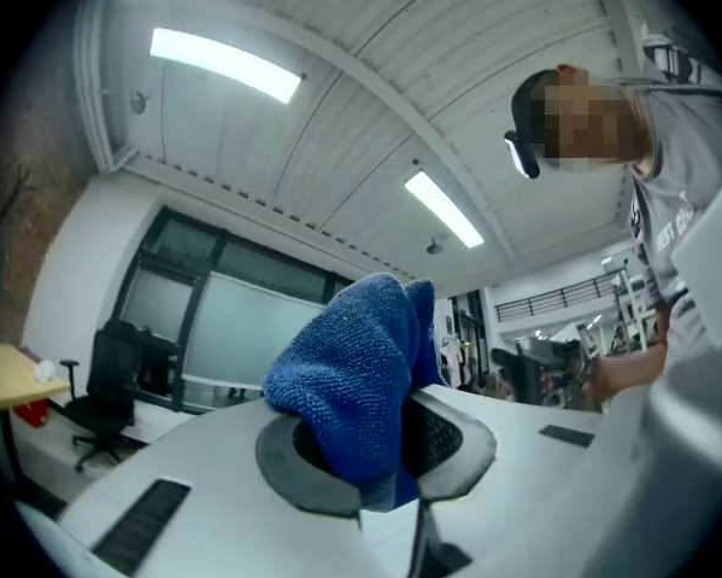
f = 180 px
The estimated depth of the surface at (354, 262) from the camera is 2.88 metres.
In this image, the depth of the surface at (271, 262) is roughly 2.59 metres.
The actual distance between the surface at (307, 251) and the surface at (432, 170) is close to 1.89 metres.
The range from the camera to the surface at (321, 184) is 1.82 metres.
The depth of the surface at (432, 170) is 1.52 metres.
From the surface at (271, 262) to the surface at (354, 262) it is 1.28 metres.
